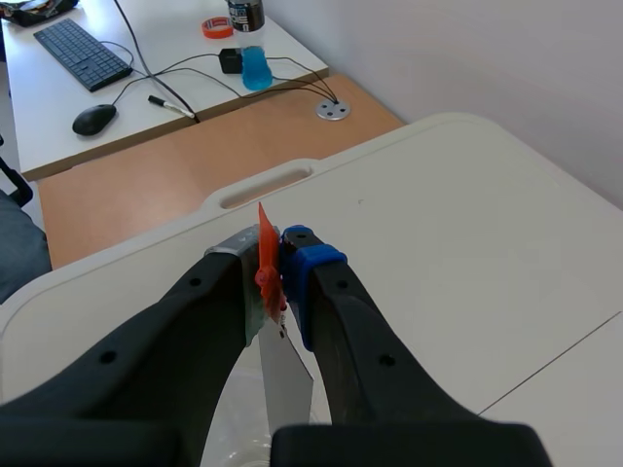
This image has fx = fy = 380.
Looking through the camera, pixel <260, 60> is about 0.84 m away.
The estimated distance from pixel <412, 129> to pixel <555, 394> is 0.29 m.
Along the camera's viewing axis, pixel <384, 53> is 0.74 m out.
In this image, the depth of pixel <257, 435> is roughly 0.25 m.
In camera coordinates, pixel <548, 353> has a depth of 0.27 m.
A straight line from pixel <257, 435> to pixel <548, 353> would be 0.21 m long.
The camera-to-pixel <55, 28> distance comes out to 1.07 m.
